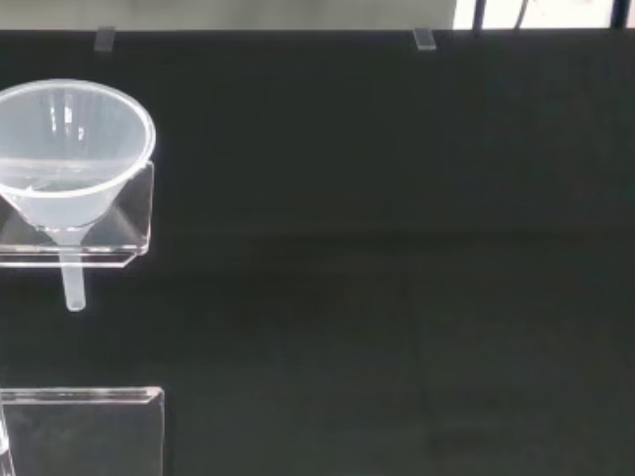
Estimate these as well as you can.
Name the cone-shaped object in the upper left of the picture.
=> It is a translucent plastic funnel.
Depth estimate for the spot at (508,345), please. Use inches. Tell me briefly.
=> Maybe 28.7 inches.
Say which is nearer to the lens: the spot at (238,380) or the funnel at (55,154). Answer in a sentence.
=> The funnel at (55,154) is closer.
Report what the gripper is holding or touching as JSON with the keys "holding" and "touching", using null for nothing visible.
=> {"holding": null, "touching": null}
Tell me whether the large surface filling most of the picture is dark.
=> Yes, the surface is dark, nearly black.
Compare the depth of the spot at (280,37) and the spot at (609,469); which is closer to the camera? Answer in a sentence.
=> The nearer one is the spot at (609,469).
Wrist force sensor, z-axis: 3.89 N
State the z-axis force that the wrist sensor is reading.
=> The wrist sensor reads 3.89 N on the z-axis.
